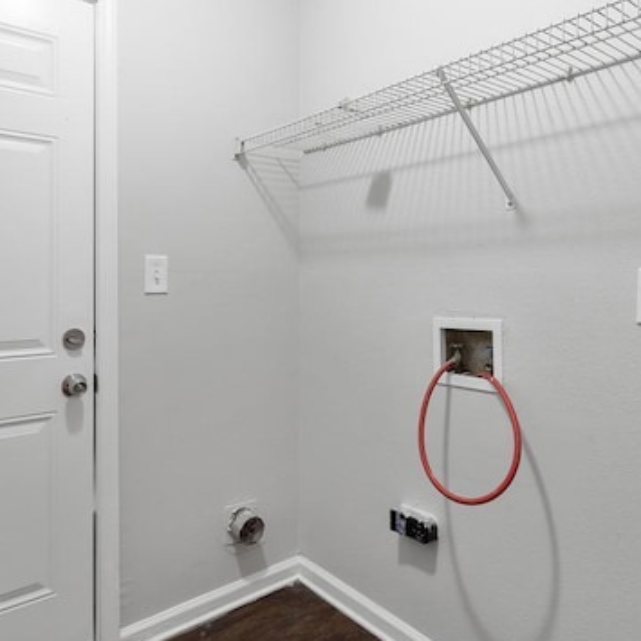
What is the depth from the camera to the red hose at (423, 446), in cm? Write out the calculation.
Edges: (455, 359), (455, 503)
Real size parallel to the image plane: about 36.1 cm
Size in the image = 503 - 359 = 144 px
Focal length: about 560 px
Depth = focal length * real size / size in the image = 560 * 36.1 / 144 = 140.4 cm
